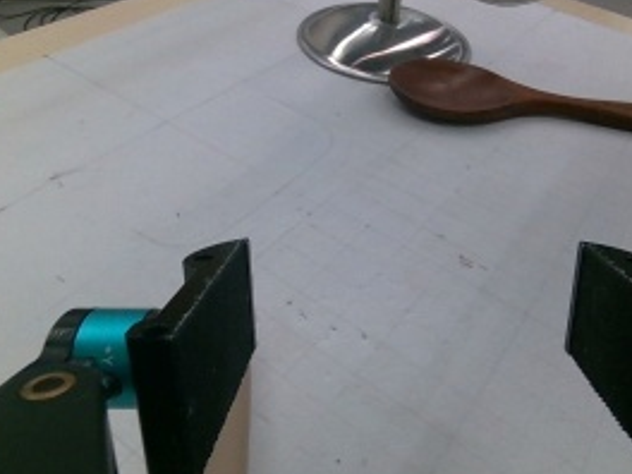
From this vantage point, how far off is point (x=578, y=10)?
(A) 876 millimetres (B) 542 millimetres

B

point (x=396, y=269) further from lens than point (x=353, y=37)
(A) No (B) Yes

A

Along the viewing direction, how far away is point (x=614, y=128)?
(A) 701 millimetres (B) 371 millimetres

B

